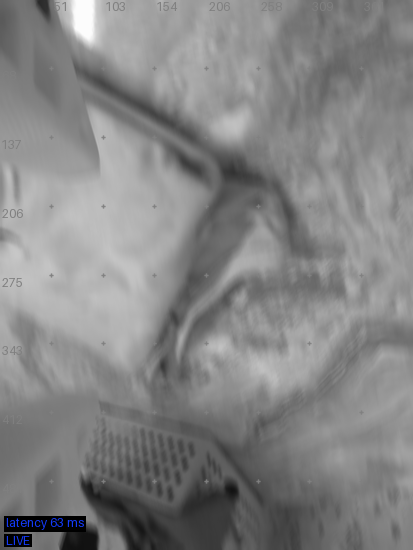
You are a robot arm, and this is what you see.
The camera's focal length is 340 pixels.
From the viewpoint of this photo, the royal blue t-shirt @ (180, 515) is 0.31 m away.
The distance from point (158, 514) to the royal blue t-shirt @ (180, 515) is 0.03 m.
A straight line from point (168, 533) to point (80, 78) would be 0.40 m long.
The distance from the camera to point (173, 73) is 0.13 m.
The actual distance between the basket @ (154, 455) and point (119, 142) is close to 0.35 m.
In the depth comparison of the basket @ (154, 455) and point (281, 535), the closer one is the basket @ (154, 455).
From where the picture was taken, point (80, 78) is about 0.14 m away.
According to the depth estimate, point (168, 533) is 0.35 m from the camera.
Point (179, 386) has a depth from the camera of 0.33 m.
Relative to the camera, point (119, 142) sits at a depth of 0.14 m.
